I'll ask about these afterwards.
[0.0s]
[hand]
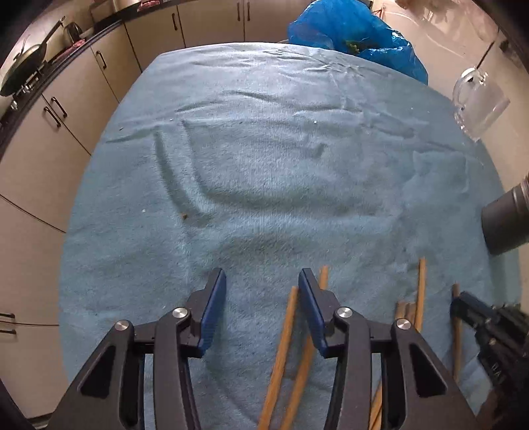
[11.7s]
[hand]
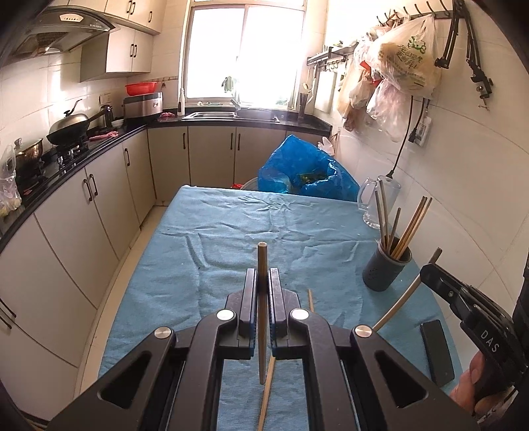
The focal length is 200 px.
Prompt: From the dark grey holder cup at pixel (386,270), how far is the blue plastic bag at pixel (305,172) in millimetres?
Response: 646 mm

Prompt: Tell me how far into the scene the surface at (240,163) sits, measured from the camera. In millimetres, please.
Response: 1530 mm

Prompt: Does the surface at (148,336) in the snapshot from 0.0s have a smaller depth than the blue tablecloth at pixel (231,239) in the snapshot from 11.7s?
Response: yes

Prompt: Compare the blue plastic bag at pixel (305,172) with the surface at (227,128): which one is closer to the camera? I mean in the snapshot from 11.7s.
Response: the blue plastic bag at pixel (305,172)

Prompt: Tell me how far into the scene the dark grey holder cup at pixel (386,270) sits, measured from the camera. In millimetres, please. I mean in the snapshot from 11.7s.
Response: 341 mm

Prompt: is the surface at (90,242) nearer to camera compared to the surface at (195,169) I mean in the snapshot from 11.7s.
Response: yes

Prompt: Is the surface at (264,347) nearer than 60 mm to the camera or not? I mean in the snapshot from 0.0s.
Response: no

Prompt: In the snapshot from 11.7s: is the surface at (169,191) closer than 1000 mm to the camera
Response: no

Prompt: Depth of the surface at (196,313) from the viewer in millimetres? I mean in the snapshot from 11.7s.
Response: 304 mm

